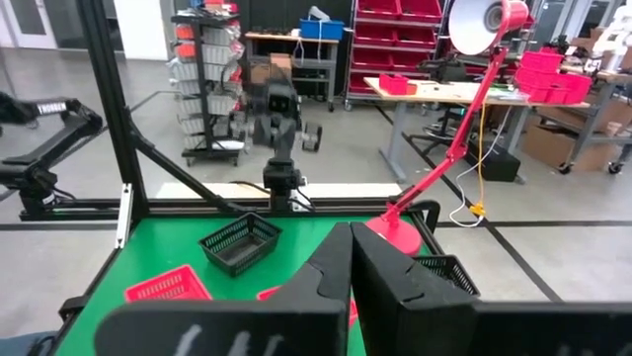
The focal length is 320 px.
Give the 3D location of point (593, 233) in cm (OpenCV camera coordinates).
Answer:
(192.2, 37.5, 219.0)

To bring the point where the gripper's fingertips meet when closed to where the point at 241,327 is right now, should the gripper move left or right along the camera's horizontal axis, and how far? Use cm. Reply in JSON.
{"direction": "left", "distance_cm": 1.9}

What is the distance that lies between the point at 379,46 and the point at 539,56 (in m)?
1.853

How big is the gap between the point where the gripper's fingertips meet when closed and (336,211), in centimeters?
74.7

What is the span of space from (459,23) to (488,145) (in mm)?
2706

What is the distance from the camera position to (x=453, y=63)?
286.5 centimetres

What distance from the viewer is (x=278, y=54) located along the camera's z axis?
12.290 feet

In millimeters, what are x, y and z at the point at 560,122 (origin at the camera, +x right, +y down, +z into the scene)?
(2298, -541, 2979)

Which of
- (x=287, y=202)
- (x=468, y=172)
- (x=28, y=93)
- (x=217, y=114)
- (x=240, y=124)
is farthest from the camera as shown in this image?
(x=28, y=93)

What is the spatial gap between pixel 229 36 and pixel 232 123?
83.01 inches

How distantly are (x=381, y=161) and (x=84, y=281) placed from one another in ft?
7.465

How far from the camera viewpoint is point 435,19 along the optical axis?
11.902ft

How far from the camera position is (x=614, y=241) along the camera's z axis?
2.127 metres

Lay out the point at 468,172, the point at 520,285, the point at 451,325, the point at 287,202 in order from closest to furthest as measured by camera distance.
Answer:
the point at 451,325 → the point at 287,202 → the point at 520,285 → the point at 468,172

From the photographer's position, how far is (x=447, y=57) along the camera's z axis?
2889 millimetres

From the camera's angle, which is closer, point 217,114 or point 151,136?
point 217,114

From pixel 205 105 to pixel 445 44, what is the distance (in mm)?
2875

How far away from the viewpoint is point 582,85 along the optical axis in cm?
231.3

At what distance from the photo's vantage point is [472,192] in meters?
2.562

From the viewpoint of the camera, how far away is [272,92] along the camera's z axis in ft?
2.001

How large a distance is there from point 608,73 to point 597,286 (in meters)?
1.744

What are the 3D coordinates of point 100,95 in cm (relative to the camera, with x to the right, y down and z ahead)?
(-44.4, -17.2, 65.0)

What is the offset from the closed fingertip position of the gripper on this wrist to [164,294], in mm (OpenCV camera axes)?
(-286, 189, 467)

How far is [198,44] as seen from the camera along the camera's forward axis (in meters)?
2.262

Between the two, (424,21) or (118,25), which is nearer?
(424,21)

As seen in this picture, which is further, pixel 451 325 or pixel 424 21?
pixel 424 21

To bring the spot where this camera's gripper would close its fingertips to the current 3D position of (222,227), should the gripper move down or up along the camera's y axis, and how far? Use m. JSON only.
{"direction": "down", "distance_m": 0.089}
